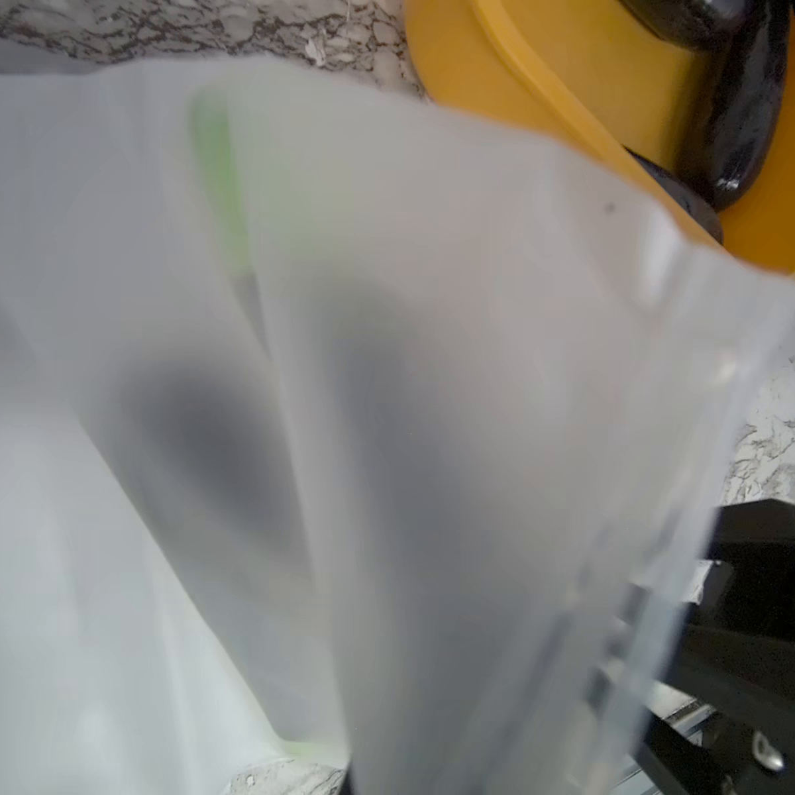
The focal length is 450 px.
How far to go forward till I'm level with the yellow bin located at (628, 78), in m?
0.249 metres
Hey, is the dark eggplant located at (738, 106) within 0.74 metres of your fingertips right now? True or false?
true
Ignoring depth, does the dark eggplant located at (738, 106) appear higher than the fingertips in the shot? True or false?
true
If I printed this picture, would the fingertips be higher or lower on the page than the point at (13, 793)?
higher
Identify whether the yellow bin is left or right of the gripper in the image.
right
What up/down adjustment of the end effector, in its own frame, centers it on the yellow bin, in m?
0.130 metres up
